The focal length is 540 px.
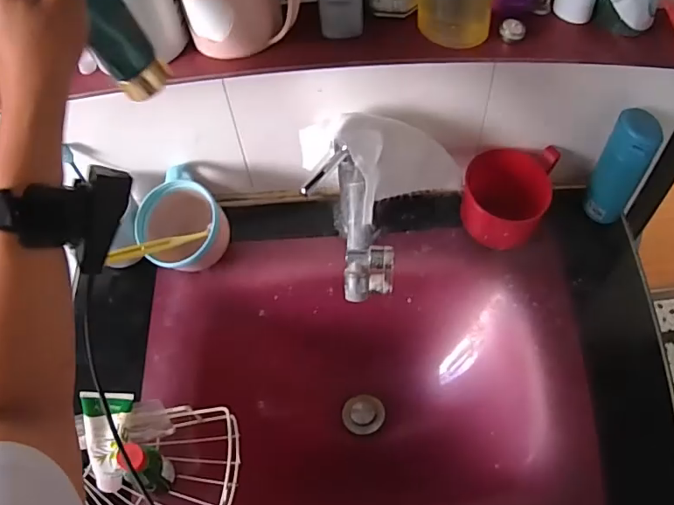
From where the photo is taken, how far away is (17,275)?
266 mm

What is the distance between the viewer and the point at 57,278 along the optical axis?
0.30m

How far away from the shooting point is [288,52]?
16.84 inches

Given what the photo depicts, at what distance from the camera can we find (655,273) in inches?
57.60

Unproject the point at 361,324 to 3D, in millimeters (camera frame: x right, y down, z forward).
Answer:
(33, 95, 706)

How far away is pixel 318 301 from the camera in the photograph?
2.295ft

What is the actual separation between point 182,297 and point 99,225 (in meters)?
0.34

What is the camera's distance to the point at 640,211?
75.3cm

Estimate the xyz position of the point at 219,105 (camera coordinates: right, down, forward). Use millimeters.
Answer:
(-130, -166, 580)

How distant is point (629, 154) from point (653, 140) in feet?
0.12

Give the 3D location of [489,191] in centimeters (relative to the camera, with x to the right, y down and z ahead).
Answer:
(20.5, -8.0, 69.7)

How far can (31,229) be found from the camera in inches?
10.84

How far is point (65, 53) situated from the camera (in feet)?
0.85

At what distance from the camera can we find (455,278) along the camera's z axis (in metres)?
0.69

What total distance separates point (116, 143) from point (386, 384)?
477 mm

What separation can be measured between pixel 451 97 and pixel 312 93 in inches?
6.42
